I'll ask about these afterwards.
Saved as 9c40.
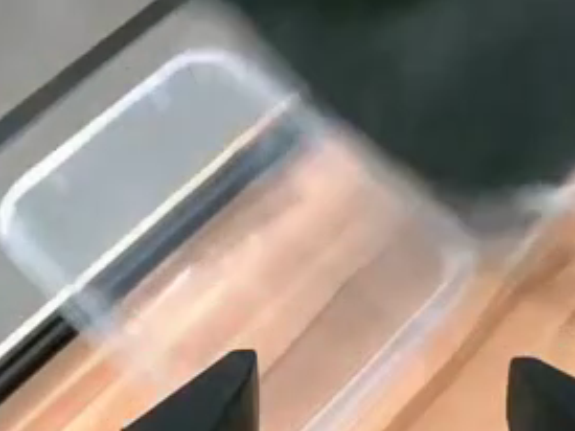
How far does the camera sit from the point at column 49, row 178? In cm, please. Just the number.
45.9
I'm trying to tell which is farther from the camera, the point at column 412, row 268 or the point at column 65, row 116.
point at column 65, row 116
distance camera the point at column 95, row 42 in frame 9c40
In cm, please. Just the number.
198.7
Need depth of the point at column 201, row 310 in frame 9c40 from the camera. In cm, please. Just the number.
54.7
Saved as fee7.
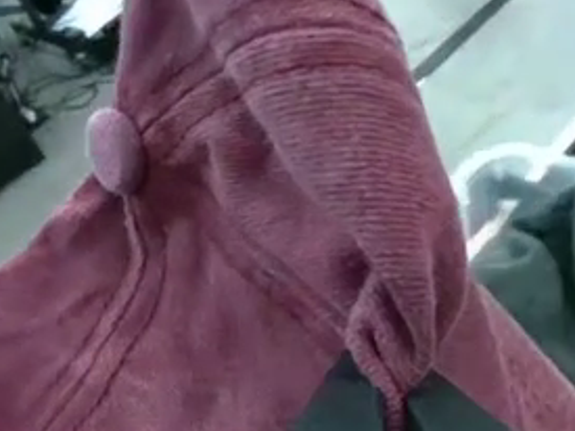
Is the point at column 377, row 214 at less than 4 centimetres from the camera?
Nope.
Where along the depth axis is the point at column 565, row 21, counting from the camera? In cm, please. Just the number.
240.2
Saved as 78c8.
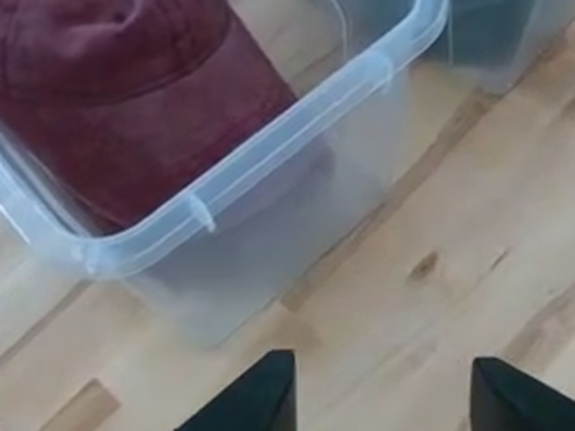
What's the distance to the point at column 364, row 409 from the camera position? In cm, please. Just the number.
33.9
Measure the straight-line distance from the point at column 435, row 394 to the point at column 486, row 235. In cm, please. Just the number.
9.6
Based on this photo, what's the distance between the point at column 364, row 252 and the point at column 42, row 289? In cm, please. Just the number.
18.8
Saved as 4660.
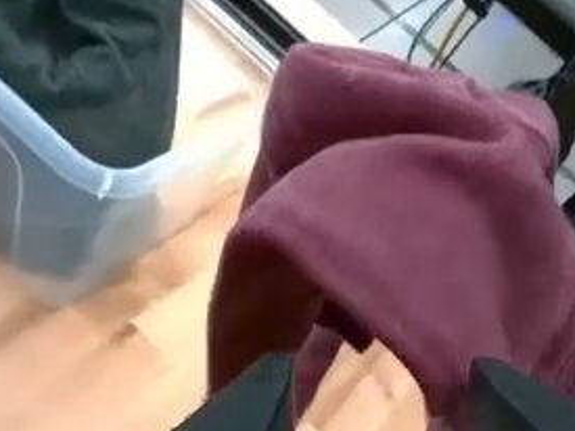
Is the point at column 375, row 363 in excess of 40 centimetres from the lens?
Yep.
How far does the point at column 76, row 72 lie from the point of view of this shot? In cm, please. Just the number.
41.4
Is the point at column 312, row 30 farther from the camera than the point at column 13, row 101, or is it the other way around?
point at column 312, row 30
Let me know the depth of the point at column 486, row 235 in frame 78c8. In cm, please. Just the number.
37.6
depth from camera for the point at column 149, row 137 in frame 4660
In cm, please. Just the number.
46.4
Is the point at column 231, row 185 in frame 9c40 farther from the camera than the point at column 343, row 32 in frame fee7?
Yep.
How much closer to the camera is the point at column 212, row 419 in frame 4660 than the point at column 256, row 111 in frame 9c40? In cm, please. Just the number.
51.4
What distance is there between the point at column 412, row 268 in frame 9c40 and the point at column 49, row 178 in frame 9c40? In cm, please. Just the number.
27.6
